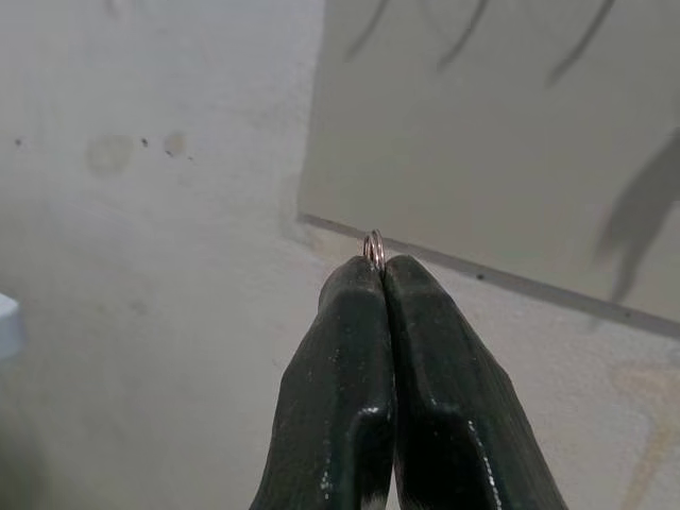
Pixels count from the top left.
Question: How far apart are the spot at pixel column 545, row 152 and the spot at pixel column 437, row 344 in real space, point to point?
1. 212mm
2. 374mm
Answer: 1.

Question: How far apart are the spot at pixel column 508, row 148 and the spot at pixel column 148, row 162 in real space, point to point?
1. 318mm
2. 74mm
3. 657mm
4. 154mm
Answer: 1.

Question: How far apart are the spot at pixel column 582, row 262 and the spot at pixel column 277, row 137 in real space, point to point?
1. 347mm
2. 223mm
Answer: 2.

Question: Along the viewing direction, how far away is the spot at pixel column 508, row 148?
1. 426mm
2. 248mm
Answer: 2.

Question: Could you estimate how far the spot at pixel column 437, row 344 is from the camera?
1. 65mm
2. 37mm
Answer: 1.

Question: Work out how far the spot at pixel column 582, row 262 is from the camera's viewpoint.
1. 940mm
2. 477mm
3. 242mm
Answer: 3.

